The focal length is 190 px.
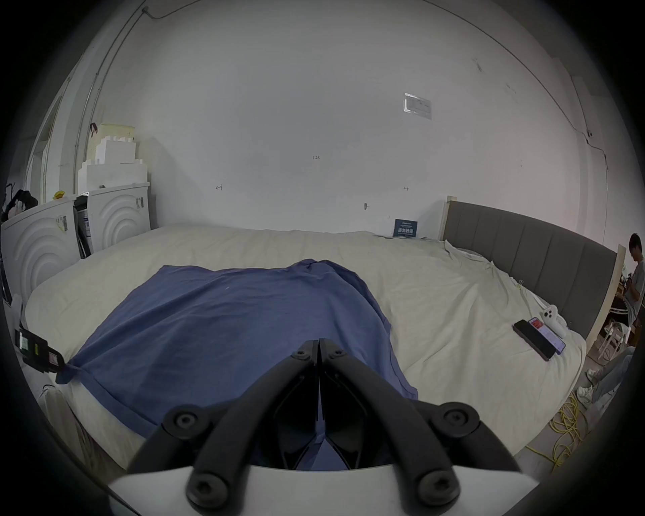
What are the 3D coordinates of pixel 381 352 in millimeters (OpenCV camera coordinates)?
(94, 152, 275)

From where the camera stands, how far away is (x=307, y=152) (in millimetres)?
1063

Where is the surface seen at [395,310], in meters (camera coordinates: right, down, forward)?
(0.169, 0.120, 0.414)

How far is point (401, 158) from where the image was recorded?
1.083m

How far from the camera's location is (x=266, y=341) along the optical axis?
0.298 meters

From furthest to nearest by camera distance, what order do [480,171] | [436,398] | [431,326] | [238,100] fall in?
[480,171], [238,100], [431,326], [436,398]

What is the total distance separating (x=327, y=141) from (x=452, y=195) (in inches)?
38.48

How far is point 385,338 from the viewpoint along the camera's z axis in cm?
30.3

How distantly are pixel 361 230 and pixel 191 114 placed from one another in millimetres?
1514

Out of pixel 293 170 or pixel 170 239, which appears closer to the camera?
pixel 170 239

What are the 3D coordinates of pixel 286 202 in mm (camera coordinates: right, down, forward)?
(-231, -355, 1161)

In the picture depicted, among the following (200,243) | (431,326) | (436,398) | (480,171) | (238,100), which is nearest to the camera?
(436,398)

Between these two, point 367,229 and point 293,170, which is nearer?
point 293,170

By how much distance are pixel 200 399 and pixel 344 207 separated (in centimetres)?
117.5

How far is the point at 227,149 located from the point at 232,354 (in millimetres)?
1253

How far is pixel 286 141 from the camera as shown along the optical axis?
1.034 meters

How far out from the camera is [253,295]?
16.34 inches

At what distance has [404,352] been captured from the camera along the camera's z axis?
29.6 centimetres

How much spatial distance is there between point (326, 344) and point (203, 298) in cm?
38.5

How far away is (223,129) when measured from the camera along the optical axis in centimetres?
97.3

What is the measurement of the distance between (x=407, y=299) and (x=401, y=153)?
1.050m

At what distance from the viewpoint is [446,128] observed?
0.990 m

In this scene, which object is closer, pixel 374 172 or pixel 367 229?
pixel 374 172
